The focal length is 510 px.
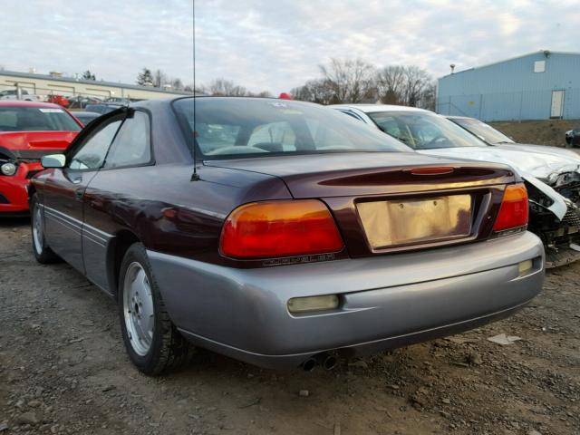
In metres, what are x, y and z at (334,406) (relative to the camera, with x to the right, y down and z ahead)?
(0.21, 0.88, 2.39)

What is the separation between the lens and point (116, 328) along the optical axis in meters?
3.31

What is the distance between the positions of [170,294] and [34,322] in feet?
5.42

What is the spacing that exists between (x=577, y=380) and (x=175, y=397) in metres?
2.02

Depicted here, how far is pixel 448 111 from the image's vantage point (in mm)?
44906

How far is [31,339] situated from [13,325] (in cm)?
30

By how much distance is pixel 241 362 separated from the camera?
284 cm

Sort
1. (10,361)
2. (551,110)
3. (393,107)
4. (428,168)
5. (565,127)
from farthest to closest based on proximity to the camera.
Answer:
(551,110), (565,127), (393,107), (10,361), (428,168)

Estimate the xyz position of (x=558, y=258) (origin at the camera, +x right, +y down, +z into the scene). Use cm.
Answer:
(238, 36, 455)

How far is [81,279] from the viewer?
4.36m

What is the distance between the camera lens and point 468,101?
144 feet

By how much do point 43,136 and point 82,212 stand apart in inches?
172

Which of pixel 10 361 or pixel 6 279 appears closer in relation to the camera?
pixel 10 361

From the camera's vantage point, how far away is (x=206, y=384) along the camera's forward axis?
2.60m

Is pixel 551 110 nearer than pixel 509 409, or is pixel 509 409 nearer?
pixel 509 409

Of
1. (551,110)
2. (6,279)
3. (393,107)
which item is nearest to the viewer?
(6,279)

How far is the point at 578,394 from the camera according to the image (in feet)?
8.14

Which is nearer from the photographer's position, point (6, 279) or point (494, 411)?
point (494, 411)

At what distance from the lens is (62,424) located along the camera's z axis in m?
2.23

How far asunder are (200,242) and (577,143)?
86.3 ft

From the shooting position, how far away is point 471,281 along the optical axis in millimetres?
2176

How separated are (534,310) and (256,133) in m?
2.38

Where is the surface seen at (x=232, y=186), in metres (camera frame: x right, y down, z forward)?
(-0.23, -0.13, 2.07)
